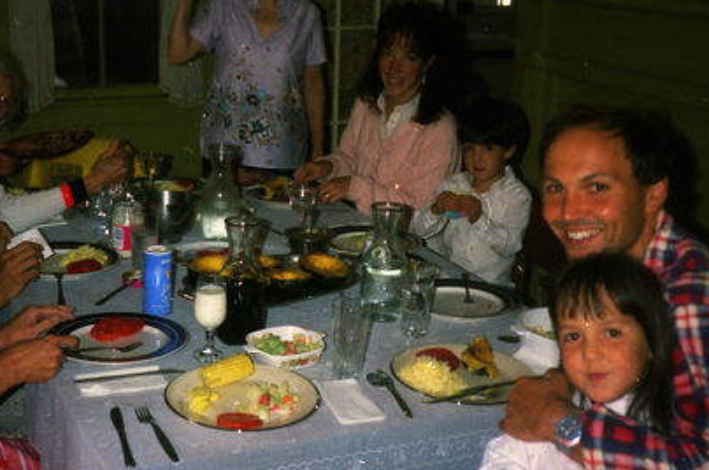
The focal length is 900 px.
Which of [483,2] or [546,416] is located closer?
[546,416]

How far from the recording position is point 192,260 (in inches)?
93.6

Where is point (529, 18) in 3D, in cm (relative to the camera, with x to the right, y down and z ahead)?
(92, -114, 475)

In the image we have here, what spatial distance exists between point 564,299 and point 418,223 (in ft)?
4.52

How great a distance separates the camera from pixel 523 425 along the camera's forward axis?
1563 mm

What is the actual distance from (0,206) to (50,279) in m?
0.44

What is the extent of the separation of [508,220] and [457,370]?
1.06 meters

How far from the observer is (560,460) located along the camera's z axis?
155 centimetres

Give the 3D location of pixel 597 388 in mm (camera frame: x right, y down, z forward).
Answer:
(397, 251, 1508)

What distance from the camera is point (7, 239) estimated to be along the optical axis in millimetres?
2506

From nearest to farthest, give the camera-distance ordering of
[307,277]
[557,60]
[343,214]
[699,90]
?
[307,277], [343,214], [699,90], [557,60]

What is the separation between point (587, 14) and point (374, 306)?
112 inches

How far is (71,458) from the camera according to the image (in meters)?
1.59

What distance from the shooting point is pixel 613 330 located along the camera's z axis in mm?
1464

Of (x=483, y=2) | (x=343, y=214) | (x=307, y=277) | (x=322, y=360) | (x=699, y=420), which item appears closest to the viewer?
(x=699, y=420)

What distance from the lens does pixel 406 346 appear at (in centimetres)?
196

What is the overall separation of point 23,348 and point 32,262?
533 mm

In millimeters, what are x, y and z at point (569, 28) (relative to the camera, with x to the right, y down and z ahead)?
(1083, -1042, 4570)

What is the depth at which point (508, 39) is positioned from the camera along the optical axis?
1354 centimetres

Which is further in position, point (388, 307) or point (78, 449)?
point (388, 307)

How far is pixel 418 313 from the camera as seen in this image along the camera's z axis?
6.57 ft

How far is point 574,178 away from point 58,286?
1.26m

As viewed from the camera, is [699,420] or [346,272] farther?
[346,272]
